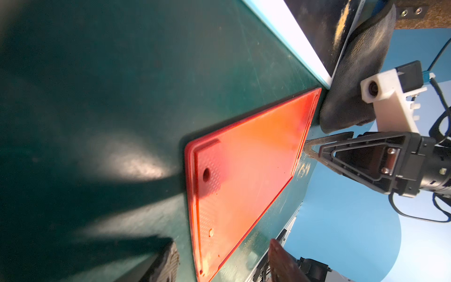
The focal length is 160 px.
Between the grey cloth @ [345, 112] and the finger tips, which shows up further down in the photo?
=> The finger tips are further down in the photo.
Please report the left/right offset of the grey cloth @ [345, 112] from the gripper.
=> Just about 19.4 centimeters right.
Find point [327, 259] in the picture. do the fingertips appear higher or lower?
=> The fingertips are higher in the picture.
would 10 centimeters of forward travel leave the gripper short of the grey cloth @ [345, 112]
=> Yes.
